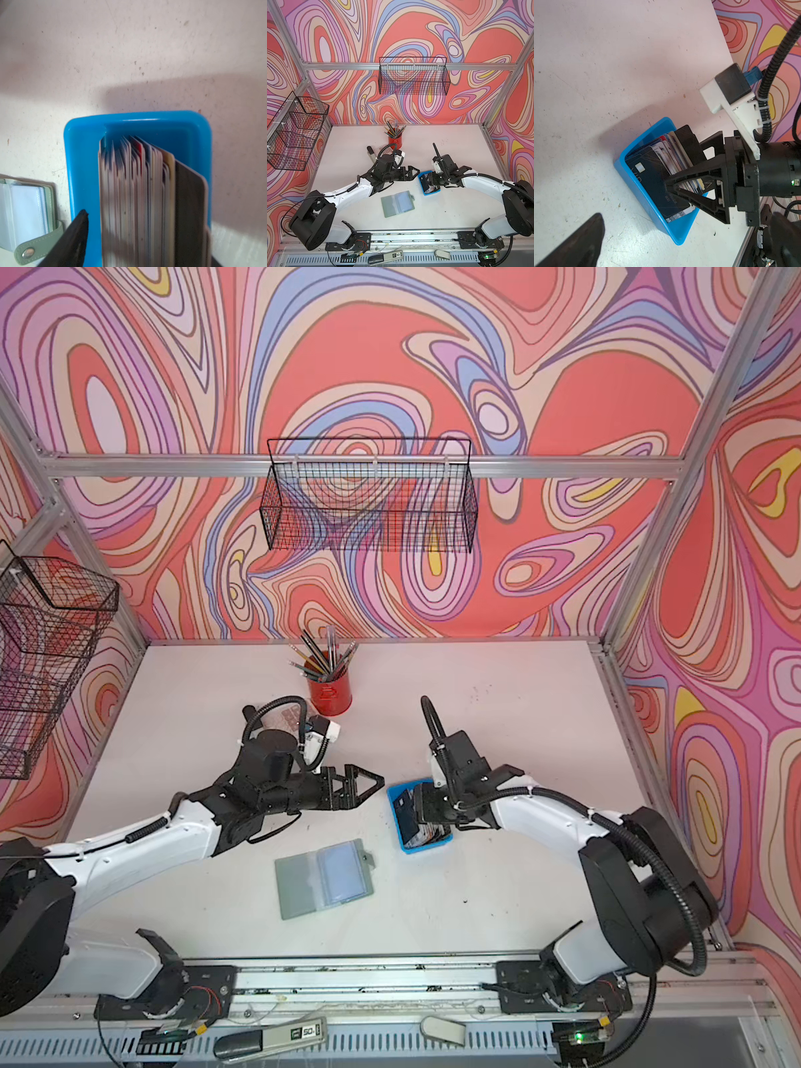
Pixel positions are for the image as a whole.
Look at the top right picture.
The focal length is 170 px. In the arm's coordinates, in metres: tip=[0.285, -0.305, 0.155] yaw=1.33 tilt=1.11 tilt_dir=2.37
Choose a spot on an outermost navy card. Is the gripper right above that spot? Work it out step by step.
Outermost navy card: at (652, 182)
Where the gripper would land: (589, 217)
Offset right in the image ≈ 0.056 m
Offset up in the image ≈ 0.035 m
Image right, in the arm's axes = (cos(yaw), sin(yaw)) = (cos(1.33), sin(1.33)) = (0.238, 0.971)
Image up, in the arm's axes = (-sin(yaw), cos(yaw)) = (-0.971, 0.238)
Move = offset right · image right + offset up · image up = 0.056 · (0.238, 0.971) + 0.035 · (-0.971, 0.238) = (-0.021, 0.063) m
New position = tip + move = (0.285, -0.305) + (-0.021, 0.063) = (0.264, -0.242) m
Distance to move = √((-0.021)² + 0.063²) = 0.066 m
Lined up (within 0.02 m)? 0.066 ≥ 0.02, so no
